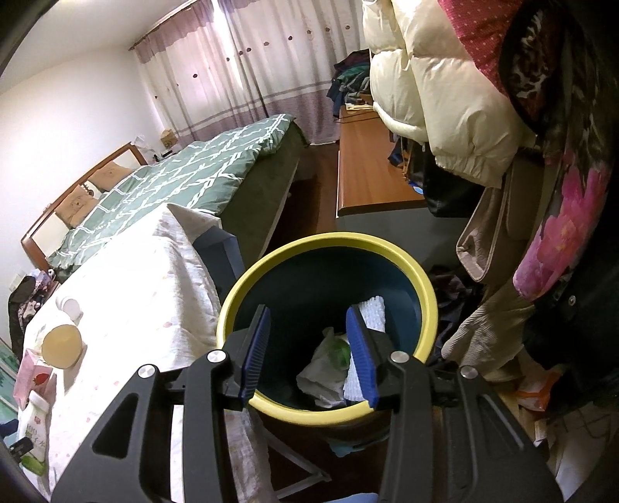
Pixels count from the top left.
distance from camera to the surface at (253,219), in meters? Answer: about 1.075 m
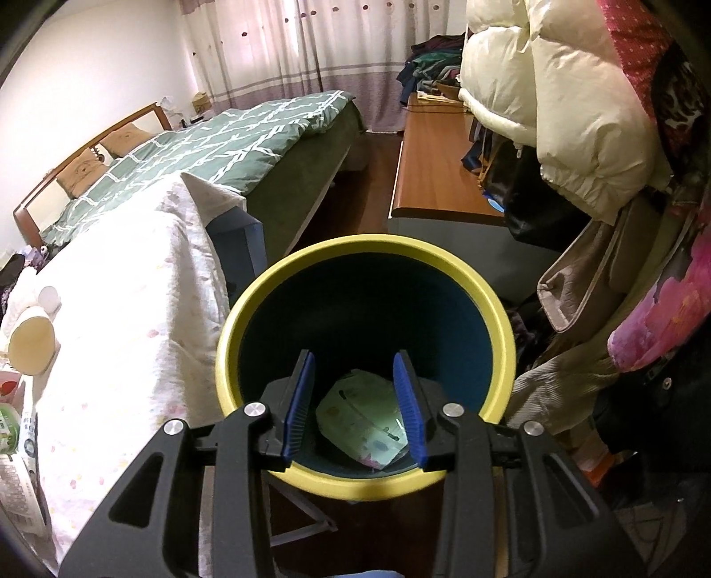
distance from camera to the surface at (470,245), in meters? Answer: about 0.543 m
